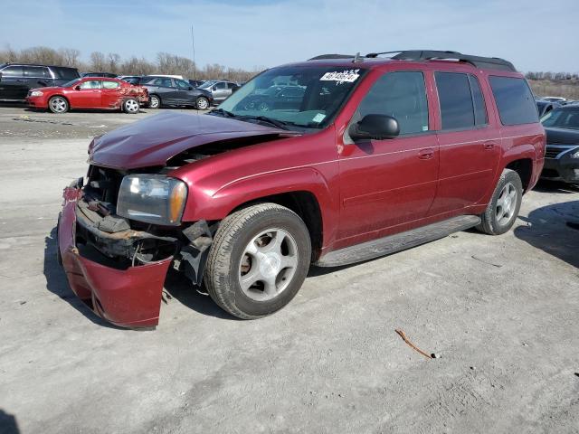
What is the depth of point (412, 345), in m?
3.100
